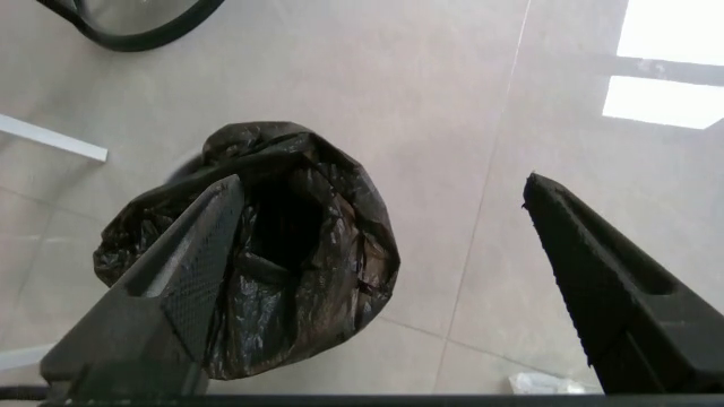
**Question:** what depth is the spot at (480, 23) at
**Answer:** Maybe 58.7 cm.

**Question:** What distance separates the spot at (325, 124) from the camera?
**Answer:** Maybe 61.0 cm.

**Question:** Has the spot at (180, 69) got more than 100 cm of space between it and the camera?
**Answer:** no

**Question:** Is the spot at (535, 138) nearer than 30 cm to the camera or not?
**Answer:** no

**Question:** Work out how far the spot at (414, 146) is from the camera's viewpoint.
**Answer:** Looks like 57.8 cm.

